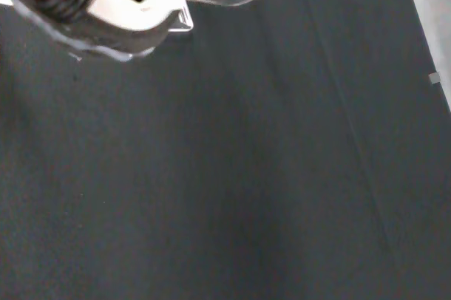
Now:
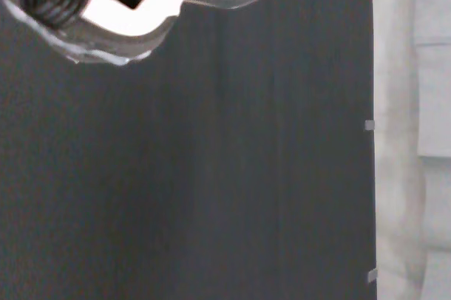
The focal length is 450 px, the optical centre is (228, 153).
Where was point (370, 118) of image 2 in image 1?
[433, 71]
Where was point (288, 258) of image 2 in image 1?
[394, 233]
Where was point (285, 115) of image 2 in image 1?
[347, 92]
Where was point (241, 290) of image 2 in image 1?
[358, 277]
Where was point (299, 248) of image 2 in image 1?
[402, 221]
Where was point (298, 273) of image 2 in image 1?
[409, 246]
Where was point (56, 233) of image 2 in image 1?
[171, 263]
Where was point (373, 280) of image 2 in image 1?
out of view
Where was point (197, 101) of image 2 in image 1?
[260, 102]
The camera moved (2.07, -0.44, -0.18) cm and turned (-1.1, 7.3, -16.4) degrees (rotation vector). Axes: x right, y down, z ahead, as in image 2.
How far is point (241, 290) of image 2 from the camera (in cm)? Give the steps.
Match in image 1: (358, 277)
Lens distortion: small
Corrected for the turn = (358, 277) rotated by (1.1, -7.3, 16.4) degrees = (260, 288)
Parallax in x = 260 − 241 = 19 px
Pixels from centre = 260 − 228 = 32 px
Depth = (focal length × move right − pixels from centre × move ahead) / parallax = (450 × 2.07 − 32 × (-0.18)) / 19 = (931.5 − (-5.76)) / 19 = 937.26 / 19 = 49.3 cm
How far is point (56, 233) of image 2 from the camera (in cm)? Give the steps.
Match in image 1: (171, 263)
Lens distortion: small
Corrected for the turn = (171, 263) rotated by (1.1, -7.3, 16.4) degrees = (84, 228)
Parallax in x = 84 − 56 = 28 px
Pixels from centre = 84 − 228 = -144 px
Depth = (focal length × move right − pixels from centre × move ahead) / parallax = (450 × 2.07 − (-144) × (-0.18)) / 28 = (931.5 − 25.92) / 28 = 905.58 / 28 = 32.3 cm
